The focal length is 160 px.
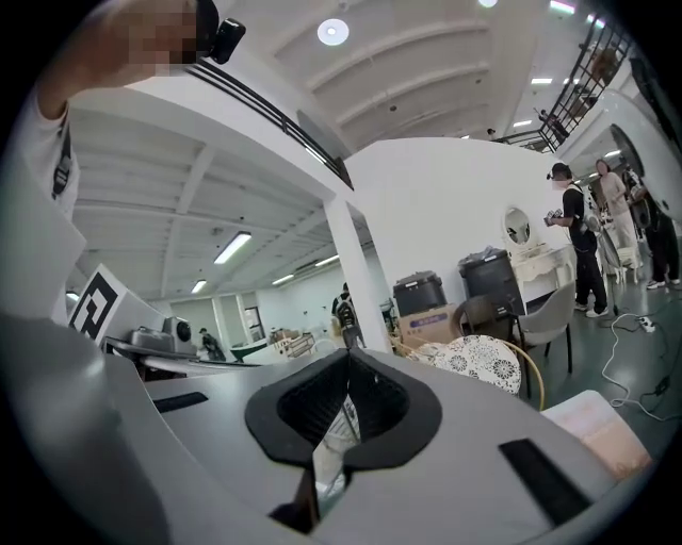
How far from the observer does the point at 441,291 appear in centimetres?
168.3

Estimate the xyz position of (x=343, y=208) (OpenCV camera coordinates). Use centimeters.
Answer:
(-2.9, -83.4, 201.5)

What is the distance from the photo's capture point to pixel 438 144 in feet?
6.787

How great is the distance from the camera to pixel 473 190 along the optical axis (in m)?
1.899

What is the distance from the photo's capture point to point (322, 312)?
554.4cm

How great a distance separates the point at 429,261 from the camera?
2283 millimetres

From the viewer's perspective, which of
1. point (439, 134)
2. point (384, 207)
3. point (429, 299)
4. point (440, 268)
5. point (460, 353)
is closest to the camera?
point (460, 353)

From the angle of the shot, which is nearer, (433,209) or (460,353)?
(460,353)

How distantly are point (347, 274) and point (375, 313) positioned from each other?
21.88 inches

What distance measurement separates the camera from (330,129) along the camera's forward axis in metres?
3.246

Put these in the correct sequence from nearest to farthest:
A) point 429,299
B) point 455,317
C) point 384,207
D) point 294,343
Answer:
point 455,317, point 429,299, point 384,207, point 294,343

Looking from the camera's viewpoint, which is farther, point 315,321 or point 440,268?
point 315,321

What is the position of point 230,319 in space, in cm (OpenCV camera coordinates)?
(-397.8, 166.0, 475.8)

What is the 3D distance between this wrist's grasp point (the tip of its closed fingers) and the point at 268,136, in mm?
1636

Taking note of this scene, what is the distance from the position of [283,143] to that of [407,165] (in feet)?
6.756

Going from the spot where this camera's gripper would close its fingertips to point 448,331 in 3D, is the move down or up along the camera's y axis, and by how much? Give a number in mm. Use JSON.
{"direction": "down", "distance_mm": 530}

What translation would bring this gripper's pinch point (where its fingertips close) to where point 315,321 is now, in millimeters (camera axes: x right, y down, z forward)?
(-1072, 1759, 5512)

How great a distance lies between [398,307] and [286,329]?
5.309 meters

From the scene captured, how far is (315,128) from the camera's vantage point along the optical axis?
3.096m

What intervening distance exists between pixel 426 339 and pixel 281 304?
5615 mm

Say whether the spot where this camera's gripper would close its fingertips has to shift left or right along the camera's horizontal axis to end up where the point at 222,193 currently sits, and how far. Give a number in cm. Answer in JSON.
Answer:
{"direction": "left", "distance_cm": 140.6}

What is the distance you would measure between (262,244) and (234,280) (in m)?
2.200

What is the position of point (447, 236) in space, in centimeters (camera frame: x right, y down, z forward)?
(150.8, -52.5, 214.8)

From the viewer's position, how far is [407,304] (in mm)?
1734

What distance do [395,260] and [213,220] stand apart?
2.712 metres

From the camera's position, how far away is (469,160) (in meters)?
1.876

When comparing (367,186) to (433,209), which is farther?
(367,186)
